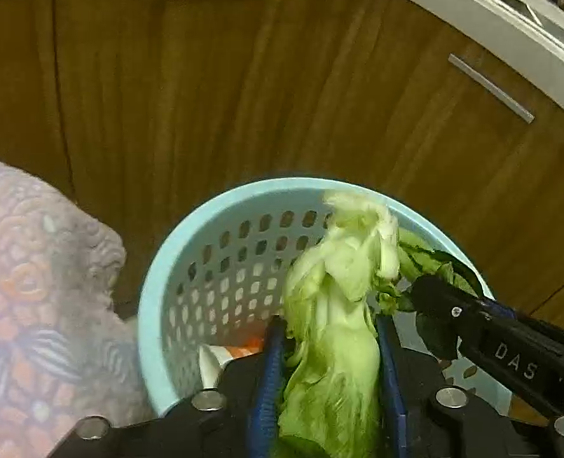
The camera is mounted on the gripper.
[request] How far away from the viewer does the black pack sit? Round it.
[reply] not visible
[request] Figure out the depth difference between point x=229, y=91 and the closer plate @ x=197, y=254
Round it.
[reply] not in view
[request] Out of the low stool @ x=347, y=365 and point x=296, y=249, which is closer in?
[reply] not in this picture
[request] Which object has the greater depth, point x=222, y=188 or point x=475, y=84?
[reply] point x=222, y=188
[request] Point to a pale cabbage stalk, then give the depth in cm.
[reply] x=335, y=316, 10 cm
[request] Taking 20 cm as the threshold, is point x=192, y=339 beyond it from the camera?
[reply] yes
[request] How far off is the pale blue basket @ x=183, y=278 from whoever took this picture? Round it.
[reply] 27 cm
